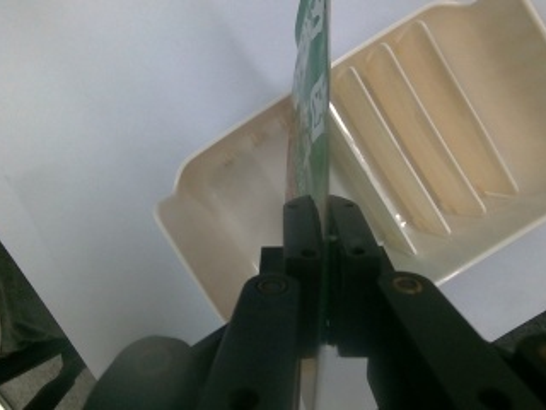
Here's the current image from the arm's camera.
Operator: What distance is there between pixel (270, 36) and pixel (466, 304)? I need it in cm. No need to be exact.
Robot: Approx. 26 cm
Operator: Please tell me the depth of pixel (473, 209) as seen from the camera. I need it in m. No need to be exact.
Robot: Approx. 0.24 m
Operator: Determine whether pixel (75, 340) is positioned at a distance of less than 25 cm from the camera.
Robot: No
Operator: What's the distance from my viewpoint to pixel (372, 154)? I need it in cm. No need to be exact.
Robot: Approx. 26 cm
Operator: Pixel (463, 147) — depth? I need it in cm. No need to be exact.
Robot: Approx. 24 cm
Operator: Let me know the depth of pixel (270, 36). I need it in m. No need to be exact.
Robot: Approx. 0.28 m
